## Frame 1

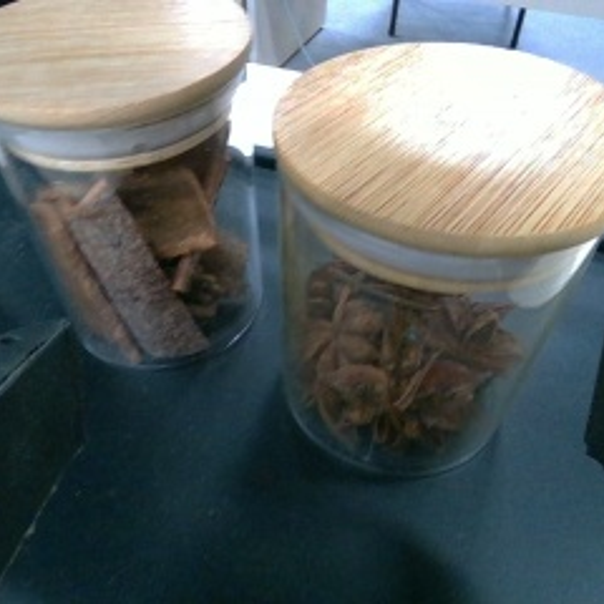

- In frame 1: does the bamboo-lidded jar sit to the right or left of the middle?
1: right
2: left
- 1
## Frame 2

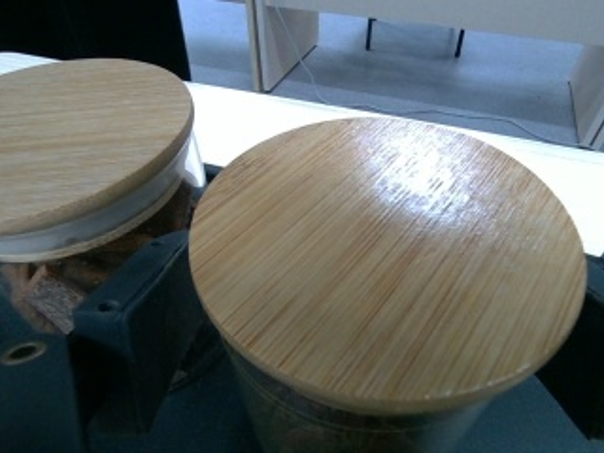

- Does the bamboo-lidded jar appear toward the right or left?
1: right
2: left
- 2
